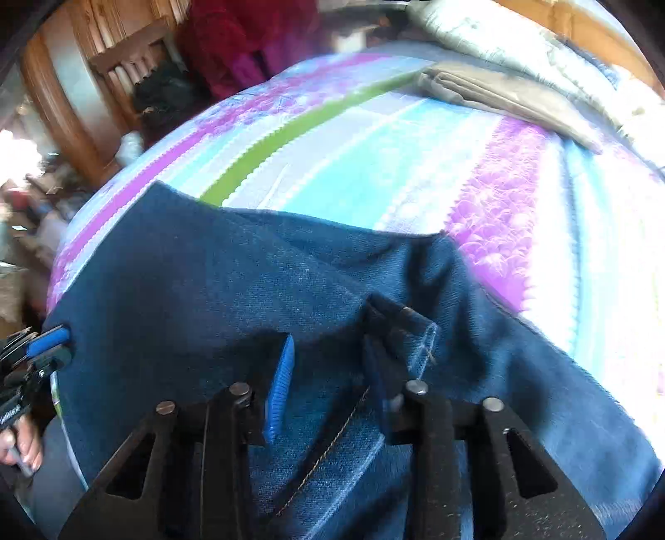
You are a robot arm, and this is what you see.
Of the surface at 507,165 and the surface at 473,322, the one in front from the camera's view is the surface at 473,322.
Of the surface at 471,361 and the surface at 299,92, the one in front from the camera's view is the surface at 471,361.
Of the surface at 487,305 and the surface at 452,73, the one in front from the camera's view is the surface at 487,305.
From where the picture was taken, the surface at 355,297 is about 132 mm away.
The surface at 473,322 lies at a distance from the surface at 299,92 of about 477 mm.
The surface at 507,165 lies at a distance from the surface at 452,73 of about 200 mm.
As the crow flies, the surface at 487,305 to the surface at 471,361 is 35 mm.
